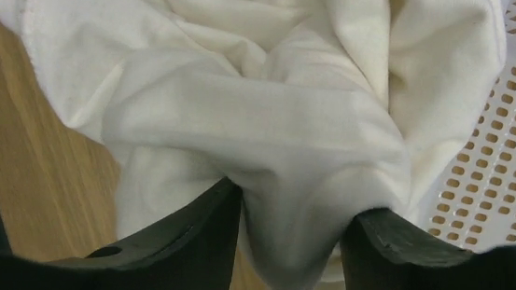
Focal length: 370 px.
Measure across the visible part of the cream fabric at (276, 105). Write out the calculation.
Physical size ~ 17.3 cm
Edges: (52, 105), (482, 105)
Apparent size = 482 - 52 = 430 px
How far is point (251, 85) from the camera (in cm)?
11.6
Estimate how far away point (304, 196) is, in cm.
10.7
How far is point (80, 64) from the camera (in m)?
0.155
